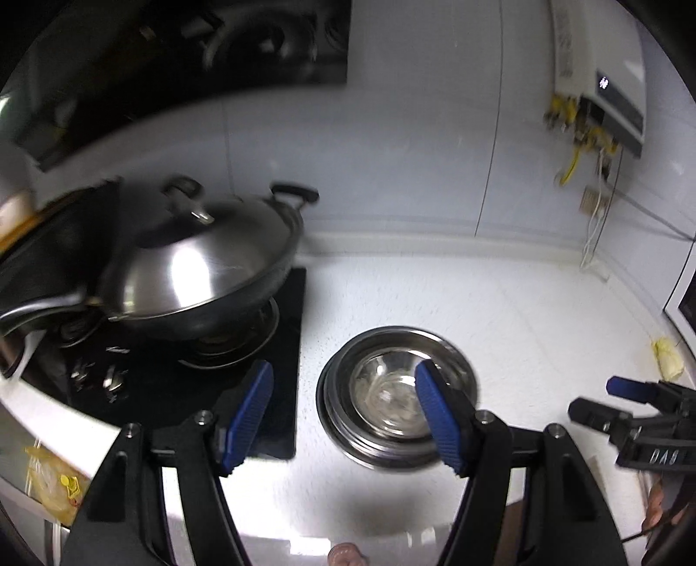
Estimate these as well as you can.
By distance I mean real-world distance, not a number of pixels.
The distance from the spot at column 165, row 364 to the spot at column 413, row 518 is 32 centimetres.
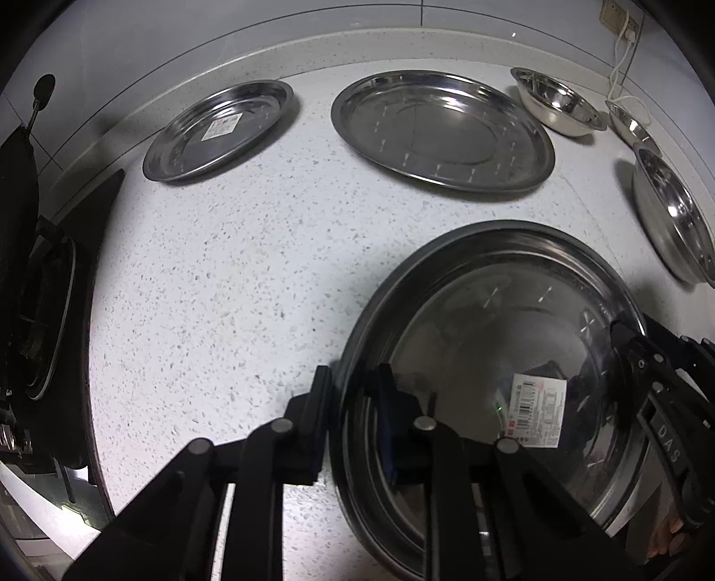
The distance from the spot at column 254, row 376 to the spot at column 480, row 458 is 12 centimetres.
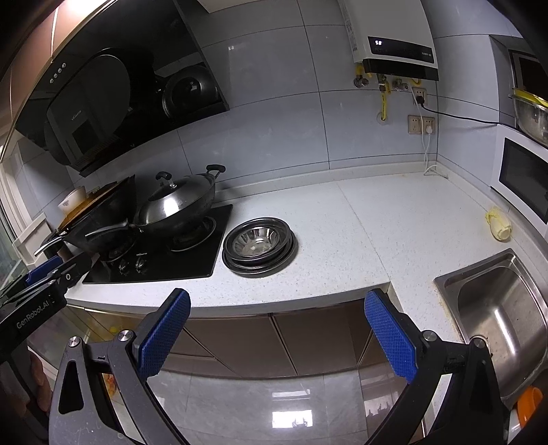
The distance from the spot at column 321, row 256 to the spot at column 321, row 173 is 44 centimetres.
